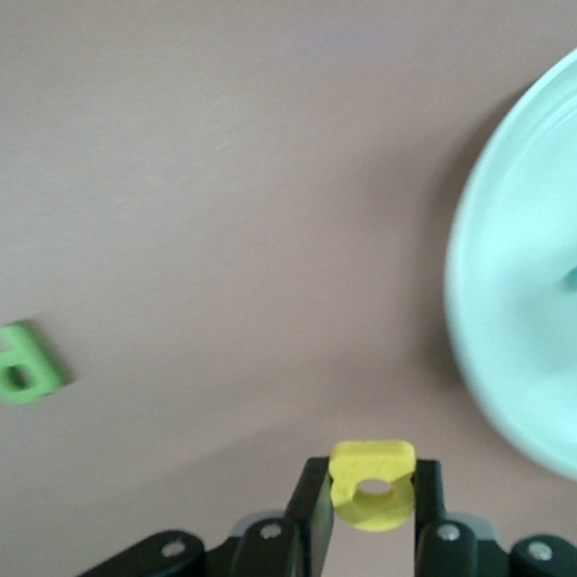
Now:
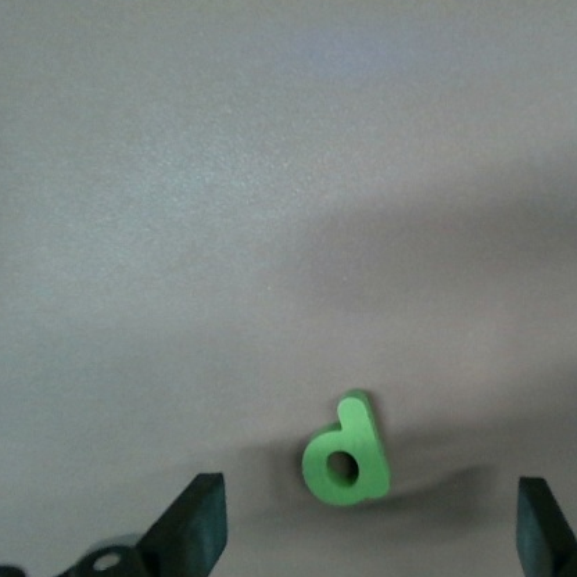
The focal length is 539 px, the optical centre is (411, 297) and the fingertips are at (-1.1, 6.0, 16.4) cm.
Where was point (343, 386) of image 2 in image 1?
[9, 318]
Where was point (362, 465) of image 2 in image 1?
[33, 371]
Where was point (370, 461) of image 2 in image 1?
[38, 368]
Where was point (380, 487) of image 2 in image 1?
[53, 385]
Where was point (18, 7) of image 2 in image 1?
out of view
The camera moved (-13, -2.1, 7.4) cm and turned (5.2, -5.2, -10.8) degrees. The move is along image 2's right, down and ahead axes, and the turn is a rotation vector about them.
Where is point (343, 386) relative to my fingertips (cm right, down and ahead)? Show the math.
Same point in image 1: (9, 318)
Lens distortion: small
Corrected for the turn = (9, 318) rotated by (-5.2, 5.2, 10.8) degrees = (78, 297)
Shift in x = 78 - 343 = -265 px
Pixels from centre = 78 - 411 = -333 px
Depth = (focal length · move right - pixels from centre · move ahead) / shift = (539 · (-13) - (-333) · 7.4) / (-265) = (-7007 - (-2464.2)) / (-265) = -4542.8 / (-265) = 17.1 cm
Right of the camera = (x - centre x) · depth / focal length = (343 - 411) · 17.1 / 539 = -2.2 cm
Down from the camera = (y - centre y) · depth / focal length = (386 - 297) · 17.1 / 539 = 2.8 cm
From the fingertips = (right, down, depth) - fingertips = (-2.2, 2.8, 17.1) - (-1.1, 6.0, 16.4) = (-1.1, -3.2, 0.7) cm
Between the fingers? no
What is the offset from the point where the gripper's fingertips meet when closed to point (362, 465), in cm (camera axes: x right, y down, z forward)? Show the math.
Same point in image 1: (33, 371)
Lens distortion: small
Corrected for the turn = (33, 371) rotated by (-5.2, 5.2, 10.8) degrees = (87, 351)
Shift in x = 87 - 362 = -275 px
Pixels from centre = 87 - 411 = -324 px
Depth = (focal length · move right - pixels from centre · move ahead) / shift = (539 · (-13) - (-324) · 7.4) / (-275) = (-7007 - (-2397.6)) / (-275) = -4609.4 / (-275) = 16.8 cm
Right of the camera = (x - centre x) · depth / focal length = (362 - 411) · 16.8 / 539 = -1.5 cm
Down from the camera = (y - centre y) · depth / focal length = (465 - 297) · 16.8 / 539 = 5.2 cm
From the fingertips = (right, down, depth) - fingertips = (-1.5, 5.2, 16.8) - (-1.1, 6.0, 16.4) = (-0.4, -0.8, 0.4) cm
Between the fingers? maybe
